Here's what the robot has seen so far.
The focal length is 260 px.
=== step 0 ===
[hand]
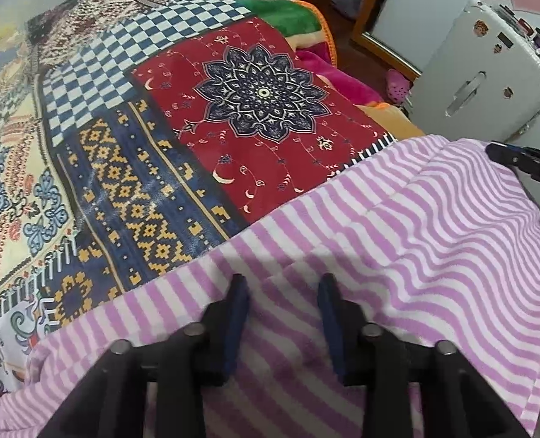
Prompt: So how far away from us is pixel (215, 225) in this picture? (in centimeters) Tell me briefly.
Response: Looks like 15.0 centimetres.

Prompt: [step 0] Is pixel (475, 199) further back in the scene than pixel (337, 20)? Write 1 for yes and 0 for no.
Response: 0

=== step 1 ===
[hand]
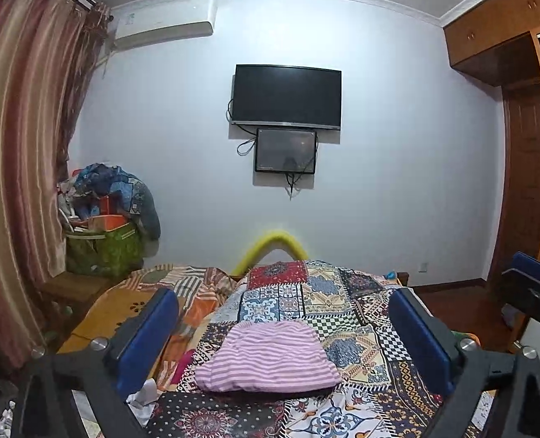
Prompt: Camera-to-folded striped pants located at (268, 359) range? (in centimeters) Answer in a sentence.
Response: Its depth is about 50.8 centimetres.

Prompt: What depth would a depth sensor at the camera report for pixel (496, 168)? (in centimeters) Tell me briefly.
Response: Estimated at 173.5 centimetres.

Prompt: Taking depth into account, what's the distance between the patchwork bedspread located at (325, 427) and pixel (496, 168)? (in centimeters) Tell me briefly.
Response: approx 268.7 centimetres

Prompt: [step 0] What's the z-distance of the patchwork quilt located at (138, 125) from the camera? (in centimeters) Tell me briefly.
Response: 16.1 centimetres from the camera.

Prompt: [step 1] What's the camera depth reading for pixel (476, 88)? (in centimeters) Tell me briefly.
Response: Somewhere near 156.8 centimetres.

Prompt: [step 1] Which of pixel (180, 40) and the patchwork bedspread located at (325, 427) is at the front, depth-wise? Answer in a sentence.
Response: The closer one is the patchwork bedspread located at (325, 427).

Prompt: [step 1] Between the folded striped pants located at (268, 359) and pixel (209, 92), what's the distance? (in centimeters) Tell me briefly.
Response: Roughly 167.0 centimetres.

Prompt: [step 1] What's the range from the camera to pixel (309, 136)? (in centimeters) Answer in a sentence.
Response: I'd say 159.0 centimetres.

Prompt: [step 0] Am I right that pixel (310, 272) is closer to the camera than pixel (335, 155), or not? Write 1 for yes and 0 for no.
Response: 1

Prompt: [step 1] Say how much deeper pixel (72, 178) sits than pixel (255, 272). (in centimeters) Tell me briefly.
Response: Looks like 31.0 centimetres.

